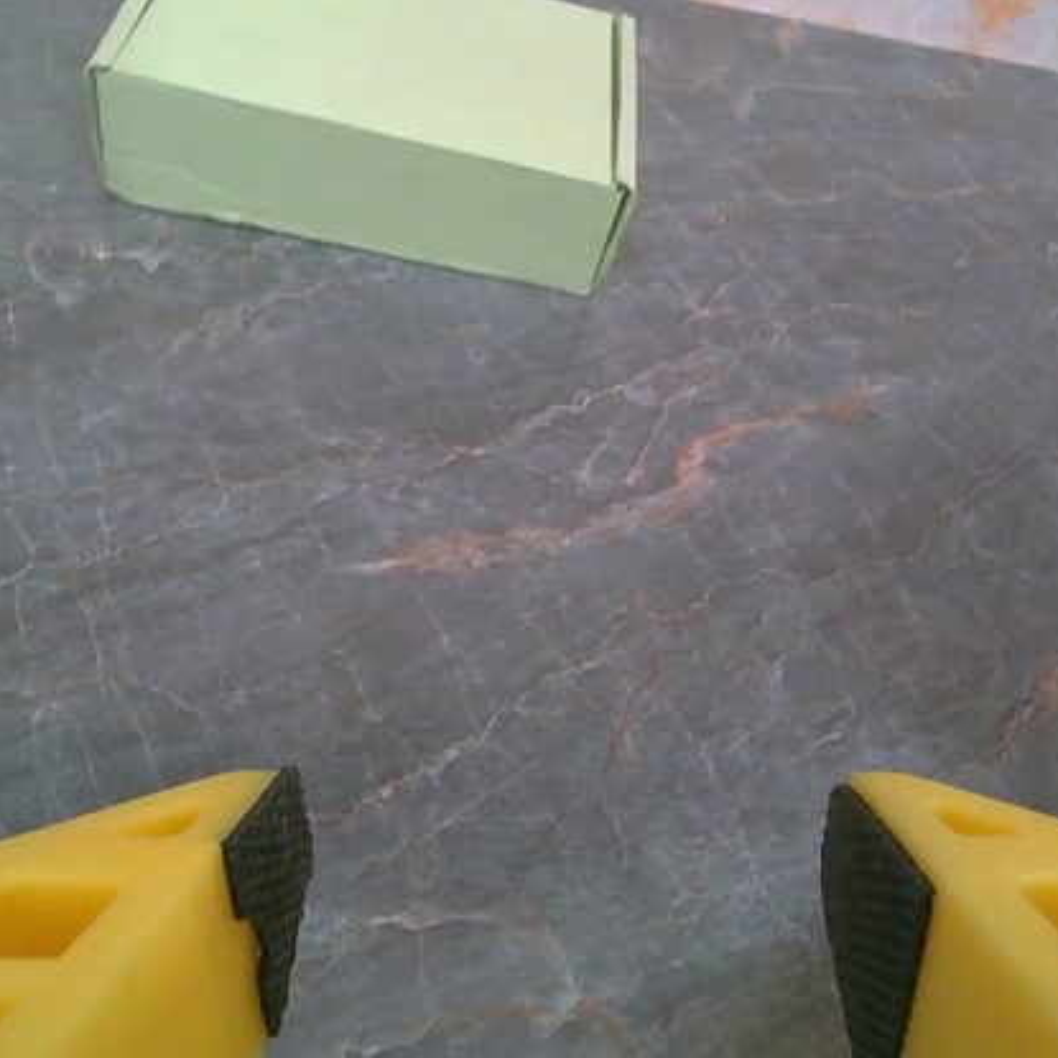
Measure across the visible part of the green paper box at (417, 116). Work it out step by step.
True span ≈ 15.1 cm
Opposite edges: (102, 40), (632, 169)
Apparent span = √((632 − 102)² + (169 − 40)²) = 545 px
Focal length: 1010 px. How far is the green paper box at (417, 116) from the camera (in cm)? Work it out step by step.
Distance = focal length × true span ÷ apparent span = 1010 × 15.1 ÷ 545 = 28.0 cm
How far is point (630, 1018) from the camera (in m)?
0.19
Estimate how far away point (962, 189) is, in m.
0.41
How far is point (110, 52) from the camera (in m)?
0.27
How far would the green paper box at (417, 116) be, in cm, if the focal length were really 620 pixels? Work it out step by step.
Distance = focal length × true span ÷ apparent span = 620 × 15.1 ÷ 545 = 17.2 cm
